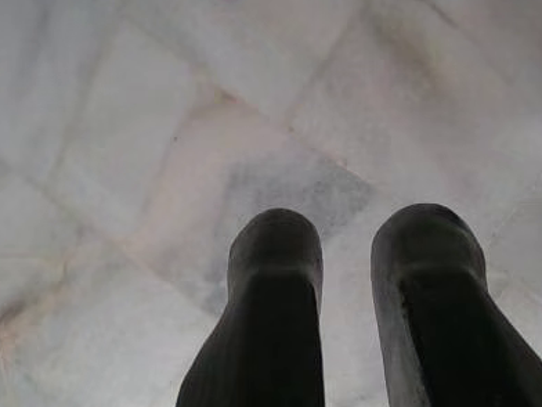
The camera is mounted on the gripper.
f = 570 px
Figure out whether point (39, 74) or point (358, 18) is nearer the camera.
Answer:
Point (358, 18).
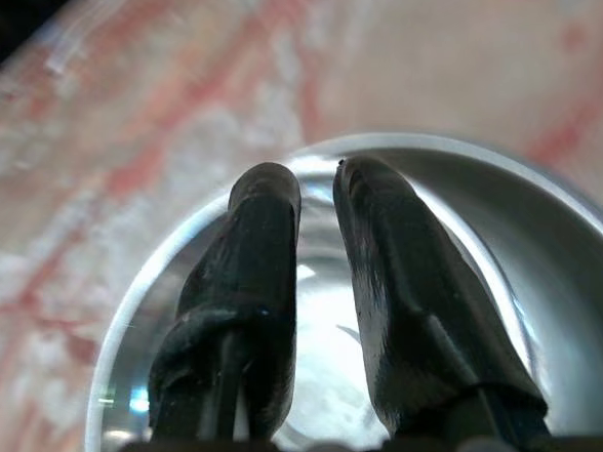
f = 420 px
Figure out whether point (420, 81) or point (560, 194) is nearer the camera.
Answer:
Point (560, 194).
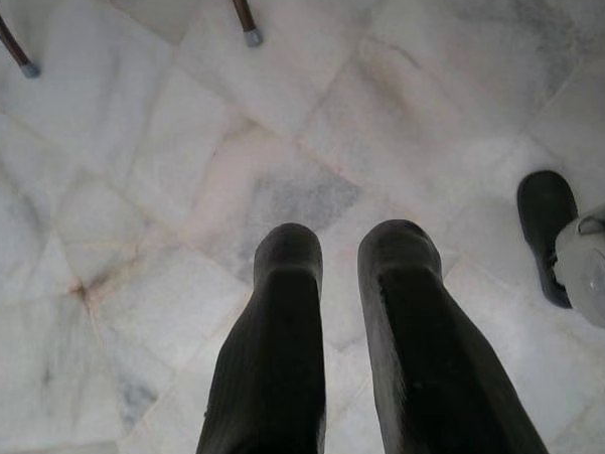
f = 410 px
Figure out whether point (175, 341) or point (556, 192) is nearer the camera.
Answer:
Point (556, 192).
